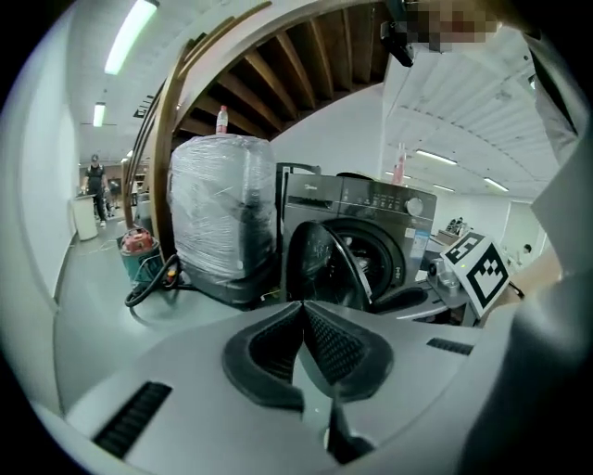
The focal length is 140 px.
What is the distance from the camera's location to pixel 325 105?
1.441 m

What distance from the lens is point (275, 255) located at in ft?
3.571

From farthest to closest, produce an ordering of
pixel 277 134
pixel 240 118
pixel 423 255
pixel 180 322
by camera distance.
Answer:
1. pixel 277 134
2. pixel 240 118
3. pixel 180 322
4. pixel 423 255

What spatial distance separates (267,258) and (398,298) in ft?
3.059

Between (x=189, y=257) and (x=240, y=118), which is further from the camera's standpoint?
(x=240, y=118)

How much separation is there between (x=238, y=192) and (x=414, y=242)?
0.841 meters

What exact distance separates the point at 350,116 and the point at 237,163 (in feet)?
5.648

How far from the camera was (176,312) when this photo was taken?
689 mm

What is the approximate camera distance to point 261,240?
0.913 metres

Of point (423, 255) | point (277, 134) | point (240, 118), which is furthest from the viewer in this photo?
point (277, 134)

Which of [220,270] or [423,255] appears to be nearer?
[423,255]

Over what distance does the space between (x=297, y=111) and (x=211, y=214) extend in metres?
1.806

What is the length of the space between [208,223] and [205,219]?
0.106 feet

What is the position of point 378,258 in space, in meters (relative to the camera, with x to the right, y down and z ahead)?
(0.314, 0.094, 0.497)

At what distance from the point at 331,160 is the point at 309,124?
58.4cm

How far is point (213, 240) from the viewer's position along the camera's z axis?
0.727 metres

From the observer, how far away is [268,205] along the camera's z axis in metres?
0.932

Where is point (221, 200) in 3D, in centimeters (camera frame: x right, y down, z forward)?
(-40.3, -17.8, 67.8)

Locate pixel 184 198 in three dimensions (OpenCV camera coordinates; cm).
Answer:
(-68.6, -21.5, 69.9)

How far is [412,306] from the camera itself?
0.433ft

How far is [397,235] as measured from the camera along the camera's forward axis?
0.444m

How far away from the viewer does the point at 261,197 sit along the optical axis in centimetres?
83.8

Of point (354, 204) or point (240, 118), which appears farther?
point (240, 118)
